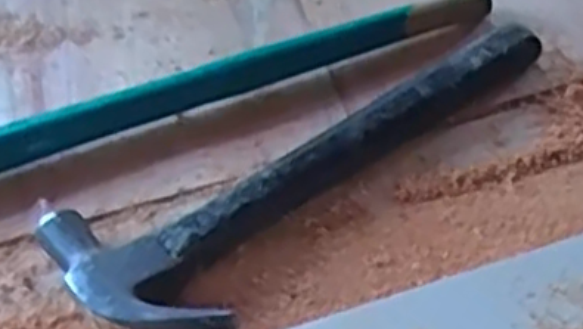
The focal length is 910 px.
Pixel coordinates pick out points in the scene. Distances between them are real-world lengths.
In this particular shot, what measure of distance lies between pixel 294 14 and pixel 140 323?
0.980 feet

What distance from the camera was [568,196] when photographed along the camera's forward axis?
523 mm

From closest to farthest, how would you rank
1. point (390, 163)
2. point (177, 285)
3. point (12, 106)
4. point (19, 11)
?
point (177, 285)
point (390, 163)
point (12, 106)
point (19, 11)

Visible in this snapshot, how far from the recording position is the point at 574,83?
587mm

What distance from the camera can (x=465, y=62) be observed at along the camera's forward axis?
579 millimetres

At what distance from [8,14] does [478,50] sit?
0.362m

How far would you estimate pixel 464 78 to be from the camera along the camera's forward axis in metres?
0.568

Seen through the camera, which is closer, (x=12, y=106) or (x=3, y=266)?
(x=3, y=266)

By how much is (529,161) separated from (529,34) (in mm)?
103

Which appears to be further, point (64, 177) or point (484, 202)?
point (64, 177)

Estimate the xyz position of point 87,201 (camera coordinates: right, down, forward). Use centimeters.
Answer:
(-12.2, 2.2, 56.2)

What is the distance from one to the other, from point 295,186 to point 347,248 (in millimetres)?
50

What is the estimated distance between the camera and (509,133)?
0.565m

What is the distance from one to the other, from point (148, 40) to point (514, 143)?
28.0cm

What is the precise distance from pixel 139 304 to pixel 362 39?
0.253 m

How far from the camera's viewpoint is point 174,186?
0.571 metres

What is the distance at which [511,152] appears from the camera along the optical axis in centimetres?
55.2

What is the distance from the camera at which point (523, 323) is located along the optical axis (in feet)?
1.464

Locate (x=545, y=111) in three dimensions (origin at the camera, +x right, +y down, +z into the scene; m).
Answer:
(0.163, -0.034, 0.573)

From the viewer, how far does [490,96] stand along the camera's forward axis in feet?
1.931

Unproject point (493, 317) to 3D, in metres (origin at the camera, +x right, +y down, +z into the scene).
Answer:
(0.101, 0.077, 0.450)

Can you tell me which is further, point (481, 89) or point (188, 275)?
point (481, 89)

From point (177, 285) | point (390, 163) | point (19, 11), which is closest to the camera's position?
point (177, 285)
